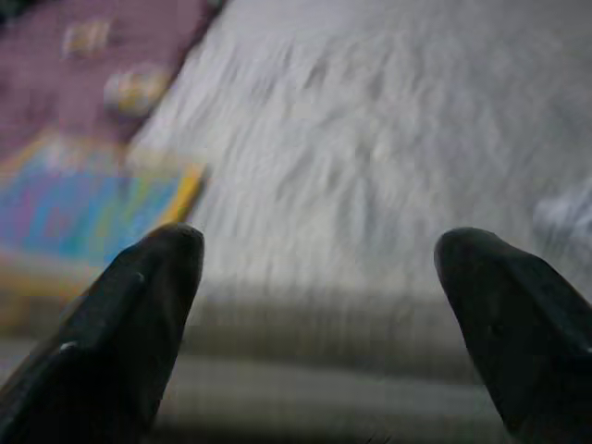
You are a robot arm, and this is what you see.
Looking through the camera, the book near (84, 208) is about 34.0 centimeters away.
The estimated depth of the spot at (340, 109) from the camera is 46.7 centimeters.
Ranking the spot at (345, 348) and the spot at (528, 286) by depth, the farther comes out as the spot at (345, 348).
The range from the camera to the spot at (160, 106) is 52.2 centimeters.
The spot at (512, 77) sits 49.0 centimeters from the camera.
